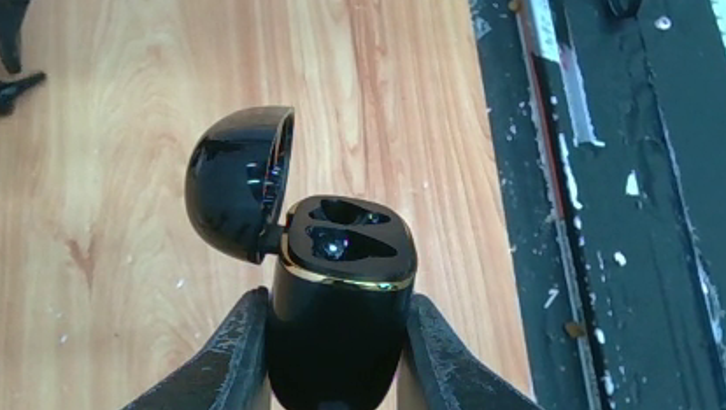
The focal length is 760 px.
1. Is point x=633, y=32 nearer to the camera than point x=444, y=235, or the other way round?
It looks like point x=444, y=235 is nearer.
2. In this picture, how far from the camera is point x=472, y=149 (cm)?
About 39.5 cm.
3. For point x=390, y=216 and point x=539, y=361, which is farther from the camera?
It would be point x=539, y=361.
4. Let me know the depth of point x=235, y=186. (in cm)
Estimated at 11.5 cm.
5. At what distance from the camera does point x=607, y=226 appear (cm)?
The depth is 39.7 cm.
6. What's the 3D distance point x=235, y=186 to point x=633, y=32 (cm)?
roughly 38.4 cm
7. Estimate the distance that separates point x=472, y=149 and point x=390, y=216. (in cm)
I get 27.1 cm.
